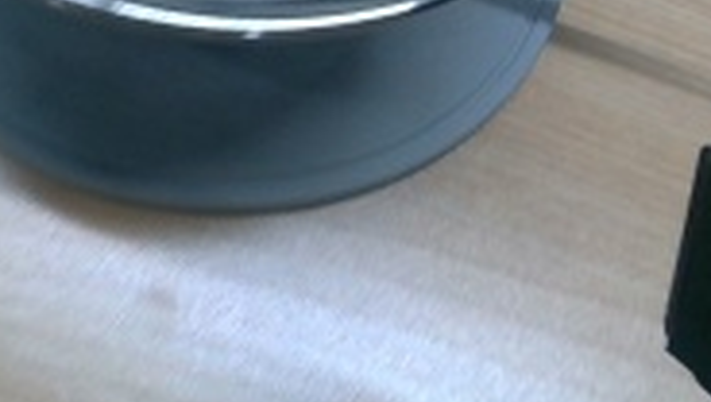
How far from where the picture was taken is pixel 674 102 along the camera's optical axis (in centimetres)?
18.9

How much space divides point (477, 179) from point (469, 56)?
2.6 centimetres

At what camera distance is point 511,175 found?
0.17 meters

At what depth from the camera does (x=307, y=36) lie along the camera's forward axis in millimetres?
119

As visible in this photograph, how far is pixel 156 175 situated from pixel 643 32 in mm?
111

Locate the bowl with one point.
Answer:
[195,114]

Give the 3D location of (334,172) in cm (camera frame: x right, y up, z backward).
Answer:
(-0.5, 0.5, -16.0)

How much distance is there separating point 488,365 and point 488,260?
0.063 ft

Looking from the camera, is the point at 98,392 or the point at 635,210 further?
the point at 635,210

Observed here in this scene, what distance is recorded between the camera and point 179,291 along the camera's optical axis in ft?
0.49

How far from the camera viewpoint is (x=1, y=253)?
0.14 m

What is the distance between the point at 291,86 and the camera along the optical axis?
0.16 m

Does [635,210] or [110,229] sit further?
[635,210]

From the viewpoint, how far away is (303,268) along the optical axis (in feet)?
0.51

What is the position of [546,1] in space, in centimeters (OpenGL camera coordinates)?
(4.0, 4.3, -18.8)

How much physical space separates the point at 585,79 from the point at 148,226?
96 millimetres

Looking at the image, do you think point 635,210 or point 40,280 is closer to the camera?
point 40,280

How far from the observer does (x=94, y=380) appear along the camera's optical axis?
0.14 metres
